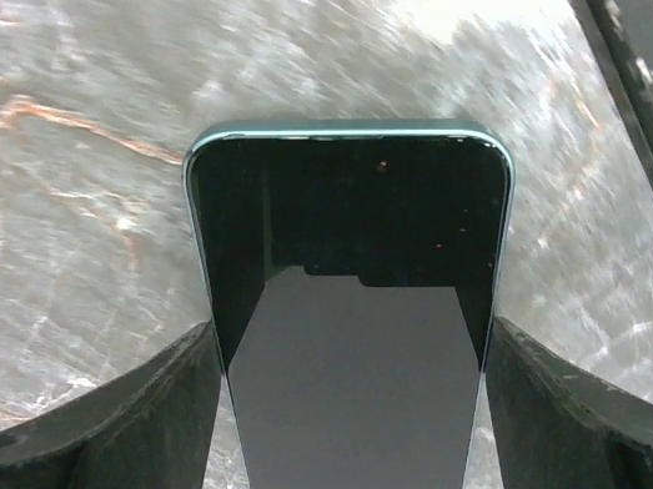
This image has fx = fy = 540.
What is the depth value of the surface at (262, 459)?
17.3 cm
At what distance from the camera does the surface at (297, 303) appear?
13.8 cm
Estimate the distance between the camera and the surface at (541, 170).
12.3 cm
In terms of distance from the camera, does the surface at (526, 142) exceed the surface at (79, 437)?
yes
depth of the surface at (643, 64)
10.9 cm
